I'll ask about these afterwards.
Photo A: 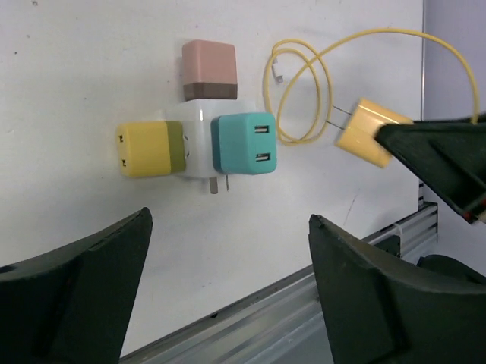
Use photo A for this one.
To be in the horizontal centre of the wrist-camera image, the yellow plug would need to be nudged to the left.
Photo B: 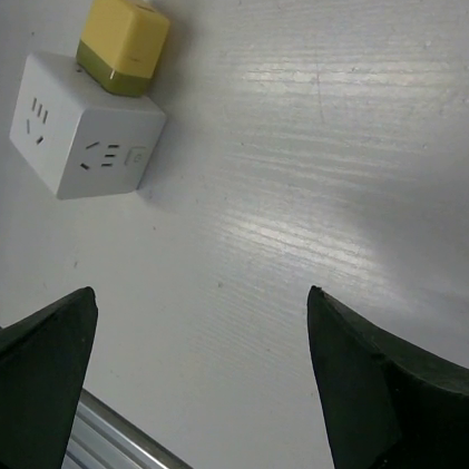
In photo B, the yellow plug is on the left.
